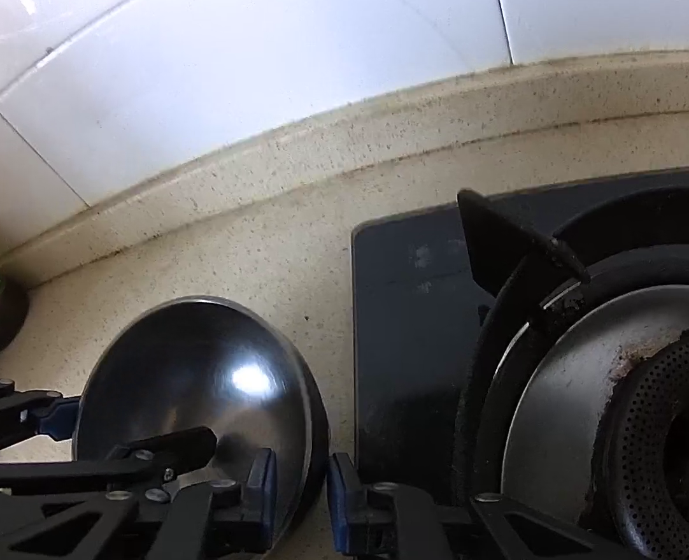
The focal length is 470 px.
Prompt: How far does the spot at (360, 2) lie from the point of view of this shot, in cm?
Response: 23.9 centimetres

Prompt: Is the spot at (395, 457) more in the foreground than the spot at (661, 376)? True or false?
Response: false

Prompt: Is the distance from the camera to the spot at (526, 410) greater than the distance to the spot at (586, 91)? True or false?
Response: false

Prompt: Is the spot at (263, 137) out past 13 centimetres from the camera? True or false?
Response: true

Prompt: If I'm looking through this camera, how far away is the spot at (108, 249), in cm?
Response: 36.0 centimetres

